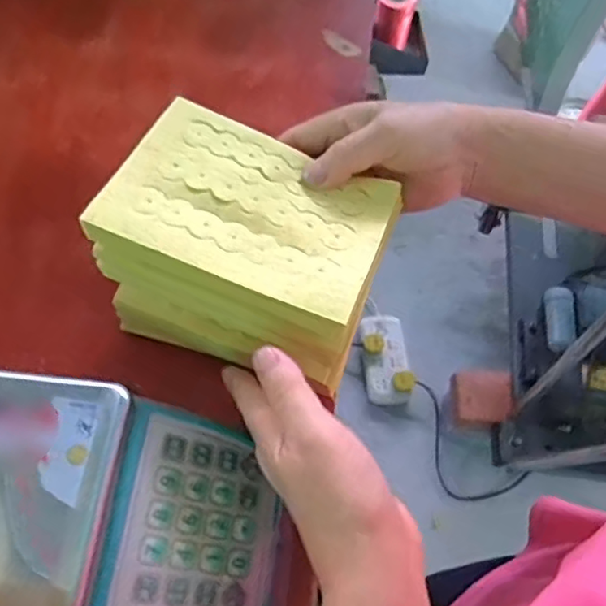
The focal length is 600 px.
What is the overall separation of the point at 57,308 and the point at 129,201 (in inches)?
5.75

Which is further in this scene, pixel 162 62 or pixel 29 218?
pixel 162 62

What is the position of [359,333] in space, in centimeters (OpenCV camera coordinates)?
(12.8, 6.9, 136.3)

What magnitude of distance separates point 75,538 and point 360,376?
108.7cm

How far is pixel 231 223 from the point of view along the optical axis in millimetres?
352

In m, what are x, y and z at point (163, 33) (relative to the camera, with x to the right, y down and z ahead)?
(-0.132, -0.255, 0.570)

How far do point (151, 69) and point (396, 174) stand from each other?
0.294 metres

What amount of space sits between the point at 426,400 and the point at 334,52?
90.6cm

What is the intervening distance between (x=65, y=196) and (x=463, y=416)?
87.5 centimetres

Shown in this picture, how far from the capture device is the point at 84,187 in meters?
0.500

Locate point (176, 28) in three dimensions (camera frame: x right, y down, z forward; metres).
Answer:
(-0.121, -0.262, 0.575)

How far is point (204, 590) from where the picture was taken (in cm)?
32.4

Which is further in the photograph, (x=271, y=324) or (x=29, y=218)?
(x=29, y=218)

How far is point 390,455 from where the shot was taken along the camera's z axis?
4.288 feet

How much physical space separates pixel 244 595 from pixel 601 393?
870 mm

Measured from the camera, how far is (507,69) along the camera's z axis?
1.793m

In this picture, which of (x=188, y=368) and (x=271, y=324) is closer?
(x=271, y=324)

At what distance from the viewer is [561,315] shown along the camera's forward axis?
103.1 cm

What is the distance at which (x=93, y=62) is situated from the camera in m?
0.555

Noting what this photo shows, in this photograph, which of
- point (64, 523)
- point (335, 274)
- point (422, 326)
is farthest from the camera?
point (422, 326)

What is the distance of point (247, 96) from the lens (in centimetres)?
55.4

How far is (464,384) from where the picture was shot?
1.220 m

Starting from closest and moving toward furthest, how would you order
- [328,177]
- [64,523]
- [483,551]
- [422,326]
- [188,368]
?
[64,523], [328,177], [188,368], [483,551], [422,326]
